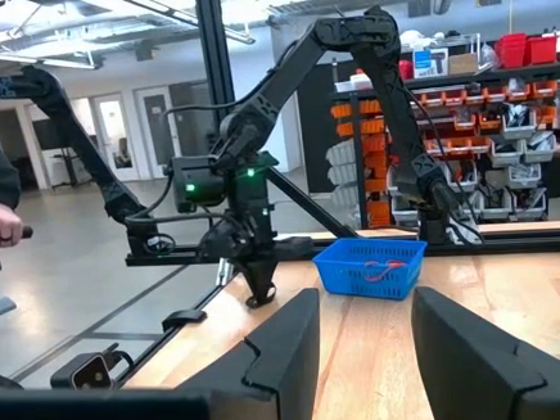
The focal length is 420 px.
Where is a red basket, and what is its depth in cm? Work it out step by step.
Position in the image: (509, 46)
Opposite edges: (510, 34), (510, 67)
Size in pixels = 67 - 34 = 33 px
True size ≈ 16.2 cm
Depth = focal length × true size / size in pixels = 420 × 16.2 / 33 = 206.2 cm
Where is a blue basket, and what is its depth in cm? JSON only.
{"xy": [357, 274], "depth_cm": 60.6}
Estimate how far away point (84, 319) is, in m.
2.43
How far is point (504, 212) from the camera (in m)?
2.27
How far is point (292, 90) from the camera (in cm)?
59.9
